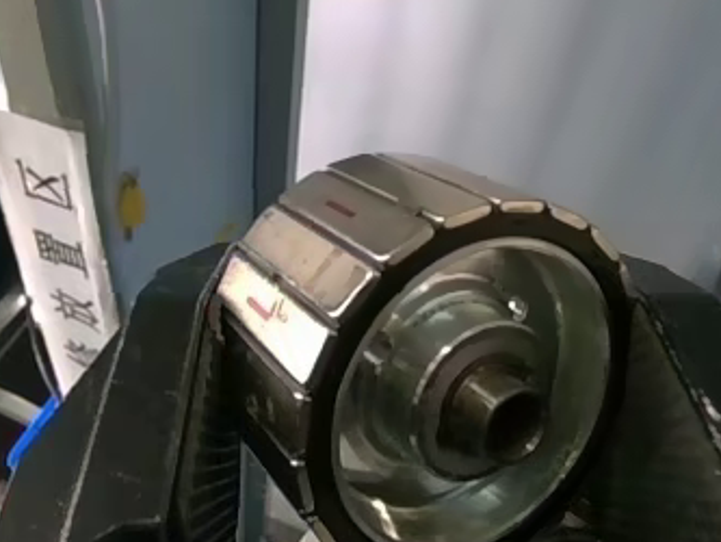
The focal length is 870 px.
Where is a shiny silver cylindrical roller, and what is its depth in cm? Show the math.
Location: (427, 317)
Endpoints: (219, 288), (591, 448)
Size in the image = √((591 − 219)² + (448 − 288)²) = 405 px
Physical size ≈ 3.8 cm
Depth = focal length × physical size ÷ size in the image = 870 × 3.8 ÷ 405 = 8.2 cm
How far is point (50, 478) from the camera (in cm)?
6.3
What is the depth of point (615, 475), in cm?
7.9
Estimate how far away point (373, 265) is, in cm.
7.1
